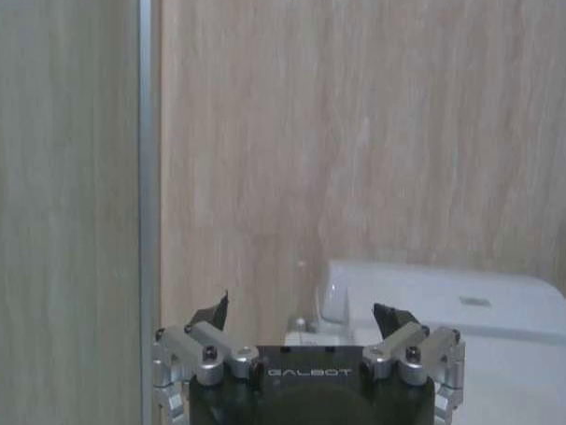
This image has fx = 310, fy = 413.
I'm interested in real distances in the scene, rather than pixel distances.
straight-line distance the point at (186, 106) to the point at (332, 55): 32 cm
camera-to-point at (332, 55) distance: 66 cm
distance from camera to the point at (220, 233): 67 cm
